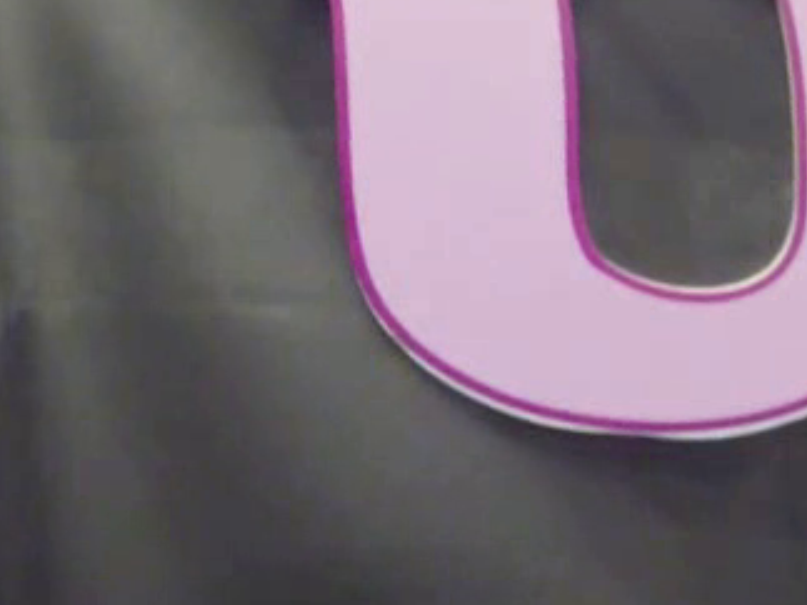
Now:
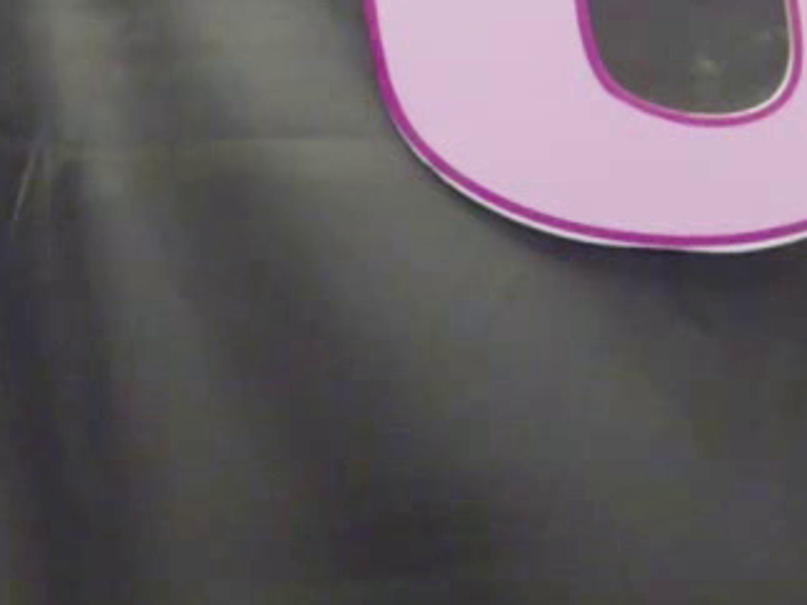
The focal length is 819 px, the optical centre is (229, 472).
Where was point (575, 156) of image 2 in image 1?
[550, 333]
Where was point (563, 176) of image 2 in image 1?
[535, 355]
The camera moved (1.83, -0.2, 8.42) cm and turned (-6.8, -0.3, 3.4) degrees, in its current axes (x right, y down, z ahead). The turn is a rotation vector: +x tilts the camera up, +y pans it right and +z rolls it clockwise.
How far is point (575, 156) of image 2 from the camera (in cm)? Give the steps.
In image 1: (550, 333)
Lens distortion: too large to triangulate
Depth: about 23.0 cm
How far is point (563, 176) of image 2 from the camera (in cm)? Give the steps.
In image 1: (535, 355)
Lens distortion: too large to triangulate
Depth: about 23.5 cm
